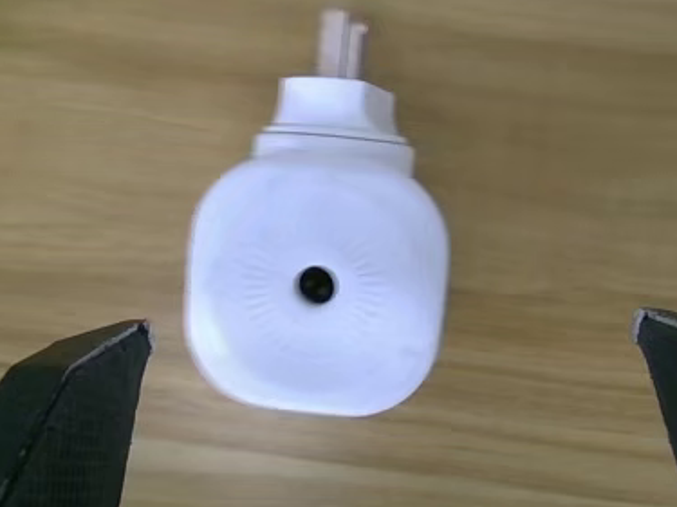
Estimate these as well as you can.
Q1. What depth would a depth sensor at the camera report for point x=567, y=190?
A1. 17.8 centimeters

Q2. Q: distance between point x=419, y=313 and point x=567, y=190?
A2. 6.1 centimeters

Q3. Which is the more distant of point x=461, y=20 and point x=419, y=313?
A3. Point x=461, y=20

